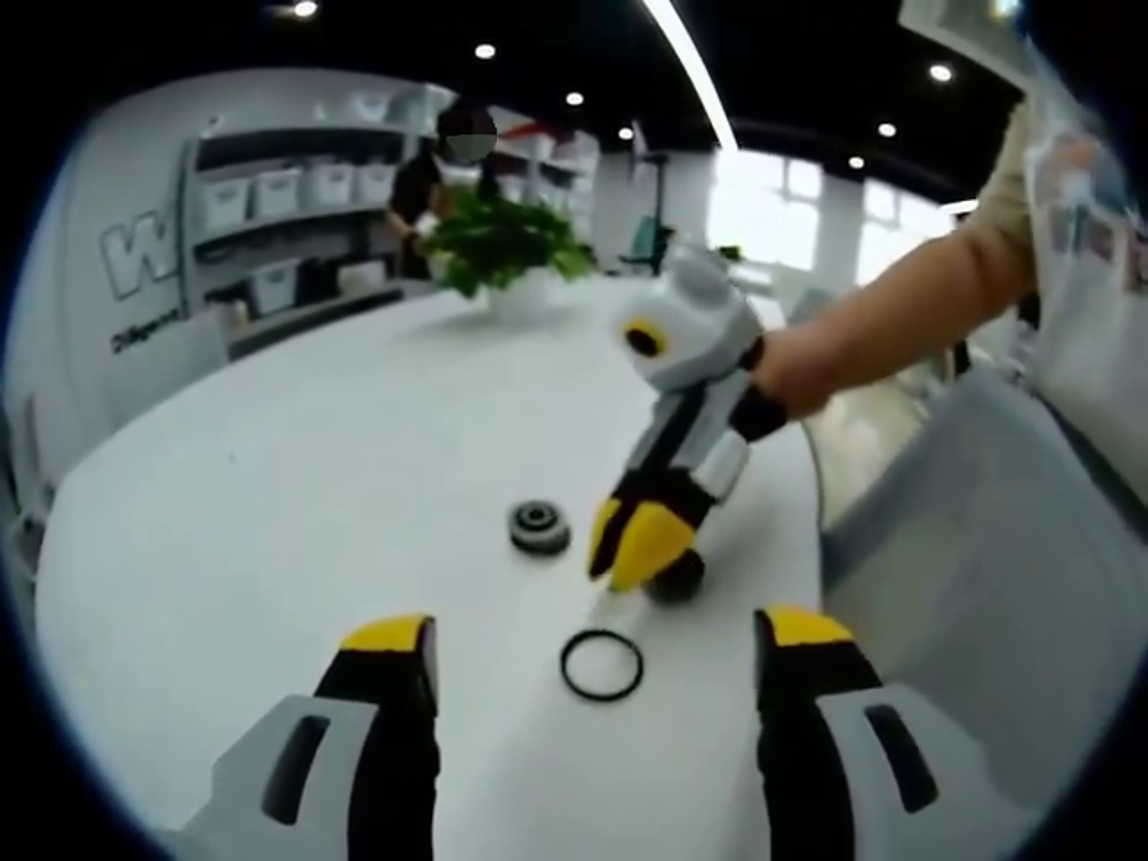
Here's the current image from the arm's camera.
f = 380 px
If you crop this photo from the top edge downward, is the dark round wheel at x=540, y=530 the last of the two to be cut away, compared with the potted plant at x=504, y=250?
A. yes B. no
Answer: A
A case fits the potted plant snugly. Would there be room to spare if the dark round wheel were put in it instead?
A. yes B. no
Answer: A
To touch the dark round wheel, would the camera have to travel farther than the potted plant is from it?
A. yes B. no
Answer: B
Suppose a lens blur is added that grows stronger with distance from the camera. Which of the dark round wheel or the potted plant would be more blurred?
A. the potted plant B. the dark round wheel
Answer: A
